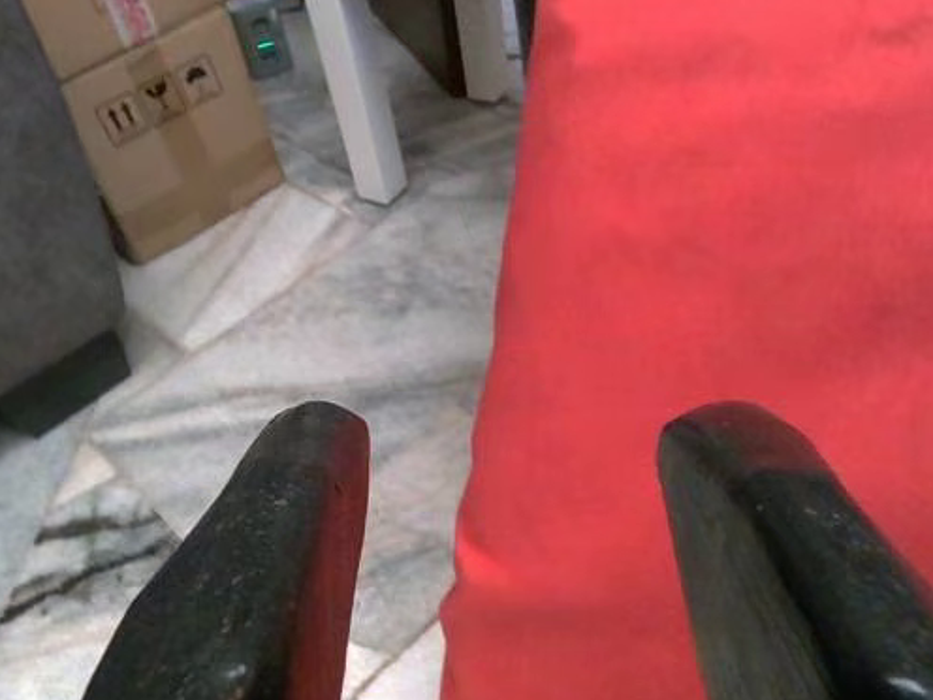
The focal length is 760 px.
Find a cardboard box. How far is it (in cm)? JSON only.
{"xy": [168, 117], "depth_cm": 87.3}
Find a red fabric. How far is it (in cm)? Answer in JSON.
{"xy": [787, 192], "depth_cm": 22.0}
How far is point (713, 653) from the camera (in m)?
0.086
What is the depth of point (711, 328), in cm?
24.1
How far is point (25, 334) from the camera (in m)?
0.694
